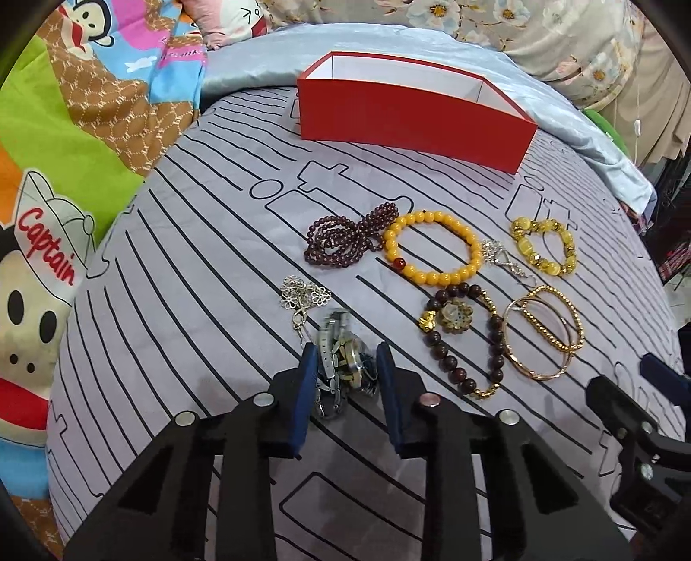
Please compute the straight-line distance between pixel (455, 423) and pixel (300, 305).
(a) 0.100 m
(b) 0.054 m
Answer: (a)
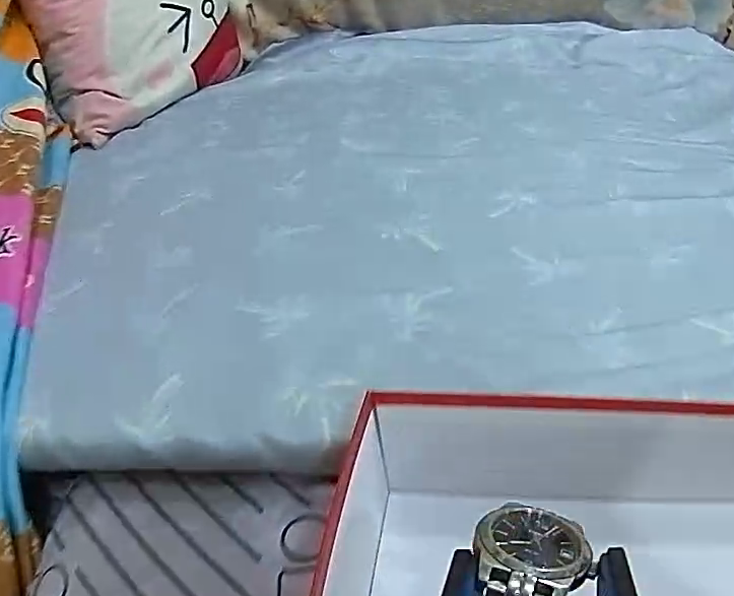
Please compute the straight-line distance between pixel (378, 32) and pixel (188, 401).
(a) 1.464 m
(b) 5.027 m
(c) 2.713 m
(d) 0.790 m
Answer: (d)
